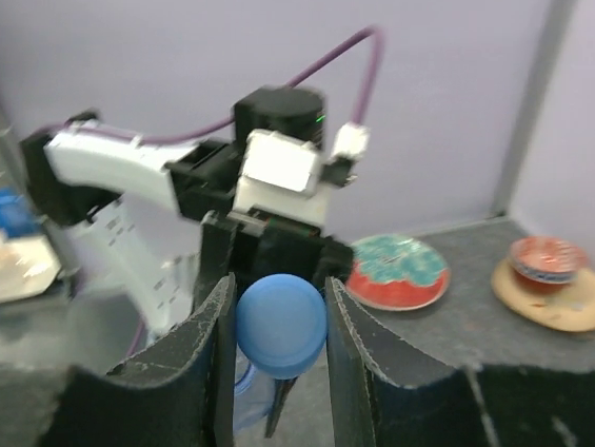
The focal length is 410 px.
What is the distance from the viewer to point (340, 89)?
788mm

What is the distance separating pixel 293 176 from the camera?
220 mm

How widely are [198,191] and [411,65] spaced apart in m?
0.596

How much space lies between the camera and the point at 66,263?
836 mm

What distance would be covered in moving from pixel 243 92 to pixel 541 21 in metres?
0.585

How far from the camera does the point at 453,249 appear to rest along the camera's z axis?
91.2 cm

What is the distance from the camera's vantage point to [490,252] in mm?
900

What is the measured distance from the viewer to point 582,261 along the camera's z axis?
72.8 centimetres

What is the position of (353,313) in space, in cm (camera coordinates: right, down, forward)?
(1.5, 2.4, 10.8)

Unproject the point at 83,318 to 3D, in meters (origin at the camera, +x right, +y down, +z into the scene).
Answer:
(-0.424, 0.189, 0.800)

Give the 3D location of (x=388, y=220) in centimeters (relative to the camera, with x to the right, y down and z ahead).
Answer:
(22.0, -0.6, 100.7)

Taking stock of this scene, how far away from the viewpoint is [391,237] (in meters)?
0.915

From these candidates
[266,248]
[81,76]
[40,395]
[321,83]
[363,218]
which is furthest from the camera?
[363,218]

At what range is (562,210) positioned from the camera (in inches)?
34.08

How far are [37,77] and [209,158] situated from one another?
0.478 meters

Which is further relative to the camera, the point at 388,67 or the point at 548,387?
the point at 388,67

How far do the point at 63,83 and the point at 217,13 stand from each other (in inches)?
11.02

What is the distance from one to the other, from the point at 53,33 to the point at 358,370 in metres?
0.749

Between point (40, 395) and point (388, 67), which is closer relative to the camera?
point (40, 395)

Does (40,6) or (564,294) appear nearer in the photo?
(40,6)

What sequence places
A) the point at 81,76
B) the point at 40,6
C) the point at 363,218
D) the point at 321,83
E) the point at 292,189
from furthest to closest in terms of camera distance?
the point at 363,218 > the point at 321,83 > the point at 81,76 > the point at 40,6 > the point at 292,189

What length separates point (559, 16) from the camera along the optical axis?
2.545ft

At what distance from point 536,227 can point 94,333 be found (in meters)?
0.973
